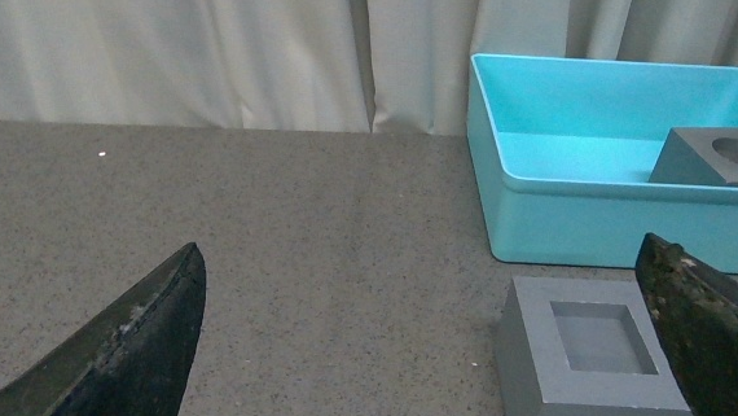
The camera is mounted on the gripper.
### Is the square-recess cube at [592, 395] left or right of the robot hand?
Right

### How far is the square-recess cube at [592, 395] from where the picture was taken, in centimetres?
27.7 cm

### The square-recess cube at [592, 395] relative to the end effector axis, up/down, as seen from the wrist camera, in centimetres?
18.2 cm down

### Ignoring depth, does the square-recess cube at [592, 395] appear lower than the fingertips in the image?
Yes

